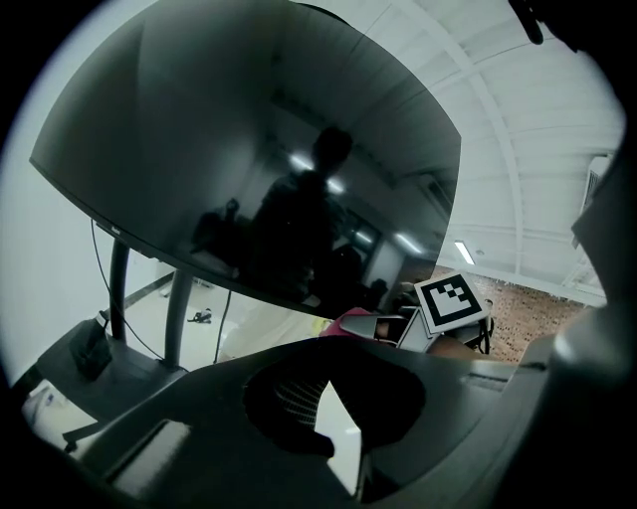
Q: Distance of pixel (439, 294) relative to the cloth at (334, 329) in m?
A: 0.150 meters.
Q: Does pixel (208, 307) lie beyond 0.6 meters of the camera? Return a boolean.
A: True
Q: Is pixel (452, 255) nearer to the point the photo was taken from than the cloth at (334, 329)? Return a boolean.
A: False
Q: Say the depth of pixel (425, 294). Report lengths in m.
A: 0.152 meters.
